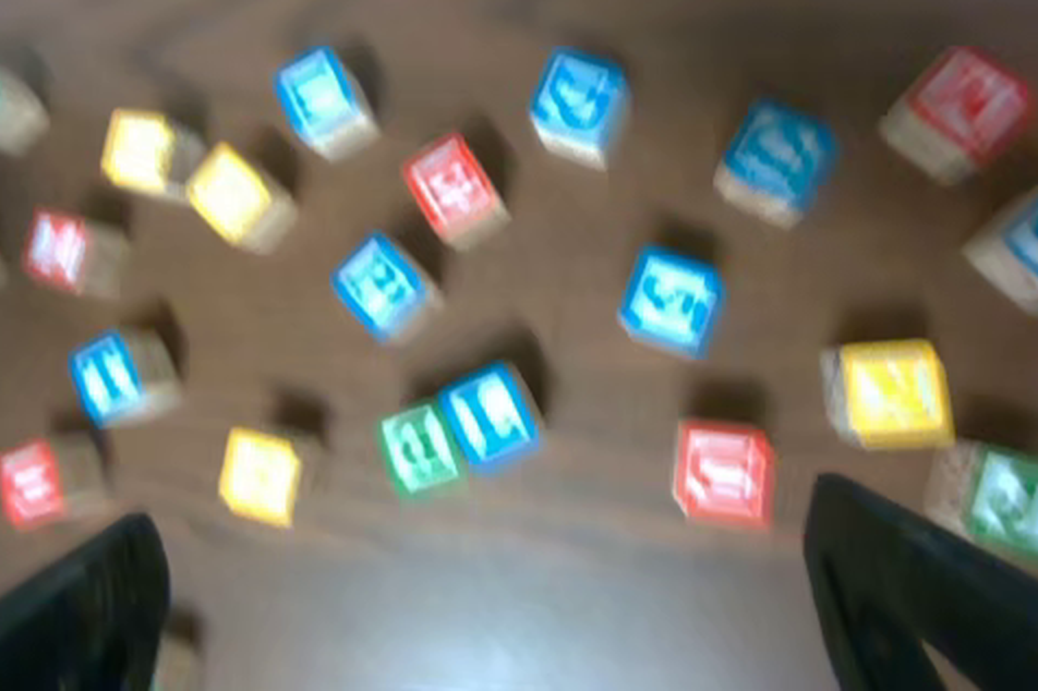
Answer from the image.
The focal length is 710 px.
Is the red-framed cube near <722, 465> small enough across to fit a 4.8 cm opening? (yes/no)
Yes

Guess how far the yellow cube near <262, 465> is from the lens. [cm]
Somewhere near 30.0 cm.

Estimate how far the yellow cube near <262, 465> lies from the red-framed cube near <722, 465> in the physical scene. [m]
Straight line: 0.185 m.

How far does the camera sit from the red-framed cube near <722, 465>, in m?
It's 0.258 m away.

